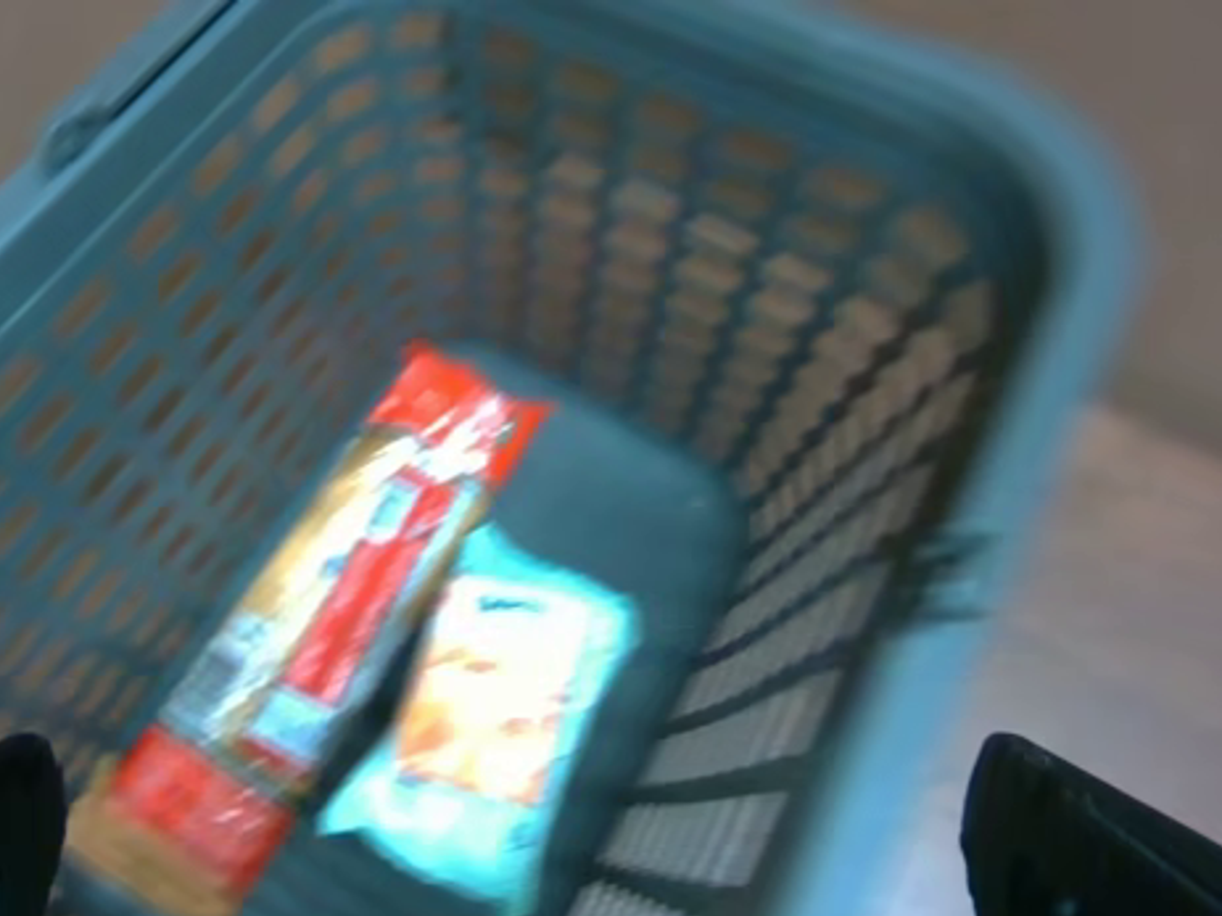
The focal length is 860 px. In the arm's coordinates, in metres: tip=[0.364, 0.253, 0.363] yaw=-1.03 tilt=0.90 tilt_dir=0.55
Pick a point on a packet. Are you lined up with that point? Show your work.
Packet: pixel (452, 793)
Where the gripper would land if lowered vertically: (500, 854)
Error right in the image: about -0.017 m
Error up in the image: about 0.020 m
Image right, in the arm's axes = (cos(yaw), sin(yaw)) = (cos(-1.03), sin(-1.03)) = (0.515, -0.857)
Image up, in the arm's axes = (-sin(yaw), cos(yaw)) = (0.857, 0.515)
Move = error right * image right + error up * image up = -0.017 * (0.515, -0.857) + 0.020 * (0.857, 0.515) = (0.008, 0.025) m
New position = tip + move = (0.364, 0.253) + (0.008, 0.025) = (0.372, 0.278) m
Distance to move = sqrt(0.008^2 + 0.025^2) = 0.026 m
Lined up (within 0.02 m)? 0.026 >= 0.02, so no
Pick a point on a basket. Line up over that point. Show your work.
Basket: pixel (750, 225)
Where the gripper would land if lowered vertically: (500, 854)
Error right in the image: about 0.096 m
Error up in the image: about 0.224 m
Image right, in the arm's axes = (cos(yaw), sin(yaw)) = (cos(-1.03), sin(-1.03)) = (0.515, -0.857)
Image up, in the arm's axes = (-sin(yaw), cos(yaw)) = (0.857, 0.515)
Move = error right * image right + error up * image up = 0.096 * (0.515, -0.857) + 0.224 * (0.857, 0.515) = (0.241, 0.033) m
New position = tip + move = (0.364, 0.253) + (0.241, 0.033) = (0.605, 0.286) m
Distance to move = sqrt(0.241^2 + 0.033^2) = 0.243 m
Lined up to begin with (within 0.02 m)? 0.243 >= 0.02, so no
